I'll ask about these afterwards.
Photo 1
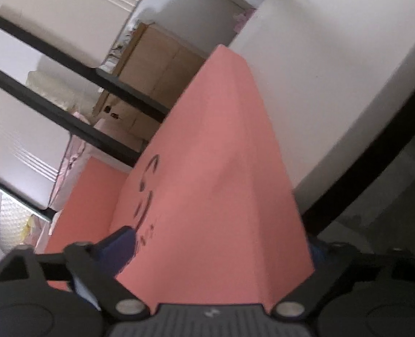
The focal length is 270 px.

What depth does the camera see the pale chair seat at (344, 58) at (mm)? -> 154
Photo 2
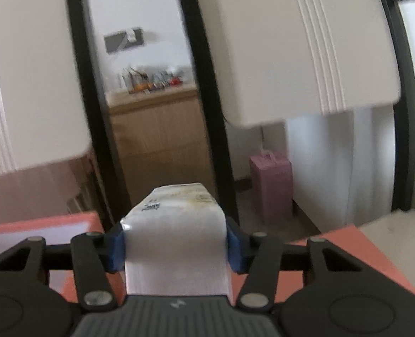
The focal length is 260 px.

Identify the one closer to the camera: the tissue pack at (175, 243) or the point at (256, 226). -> tissue pack at (175, 243)
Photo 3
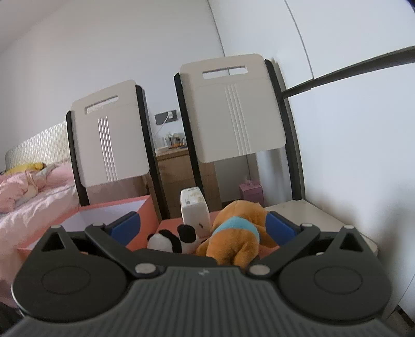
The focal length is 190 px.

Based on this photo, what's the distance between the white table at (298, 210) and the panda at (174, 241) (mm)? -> 378
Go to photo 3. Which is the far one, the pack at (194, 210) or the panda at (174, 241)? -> pack
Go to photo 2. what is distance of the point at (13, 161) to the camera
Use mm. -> 294
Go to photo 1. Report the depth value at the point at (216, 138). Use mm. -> 189
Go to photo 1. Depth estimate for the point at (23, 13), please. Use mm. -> 388
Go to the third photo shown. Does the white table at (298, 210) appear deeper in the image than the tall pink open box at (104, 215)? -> No
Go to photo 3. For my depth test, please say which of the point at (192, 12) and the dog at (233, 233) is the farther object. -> point at (192, 12)
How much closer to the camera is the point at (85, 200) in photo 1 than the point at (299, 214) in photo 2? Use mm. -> 609
